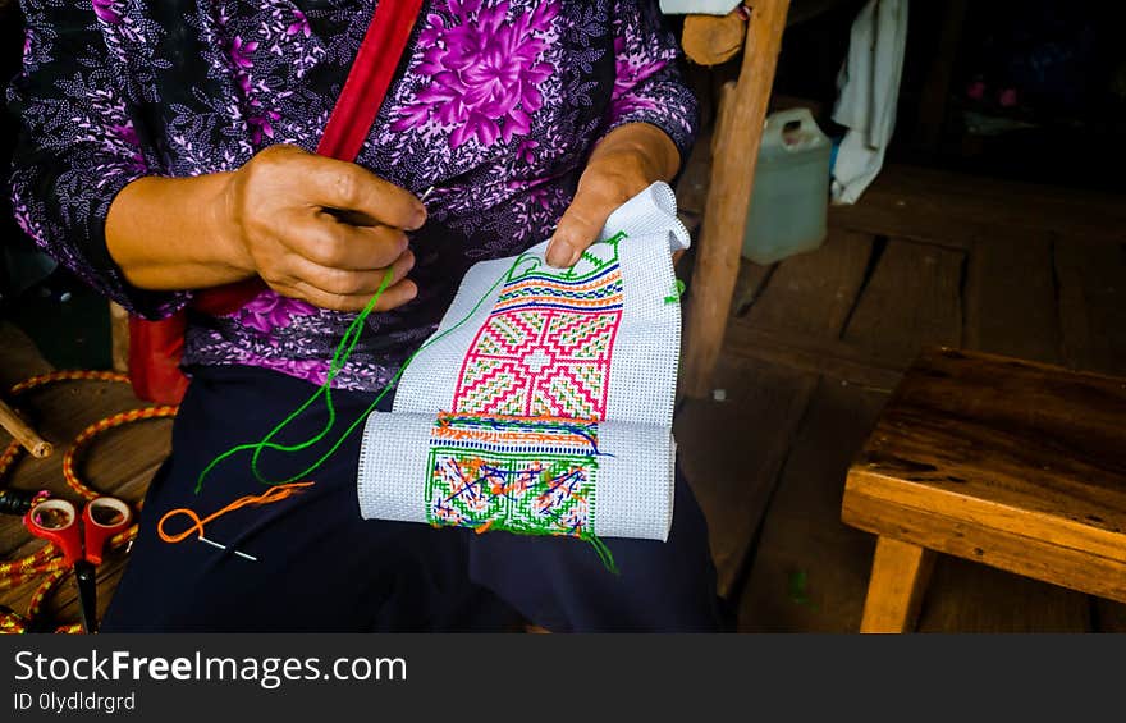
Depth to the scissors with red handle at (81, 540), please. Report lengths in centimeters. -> 95.5 cm.
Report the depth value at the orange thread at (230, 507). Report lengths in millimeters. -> 776 mm.
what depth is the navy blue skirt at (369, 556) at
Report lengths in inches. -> 31.3 in.
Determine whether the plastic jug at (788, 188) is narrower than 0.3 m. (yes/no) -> Yes.
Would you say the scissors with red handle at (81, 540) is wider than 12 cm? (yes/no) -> No.
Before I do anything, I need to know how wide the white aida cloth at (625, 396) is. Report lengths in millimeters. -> 190 mm.
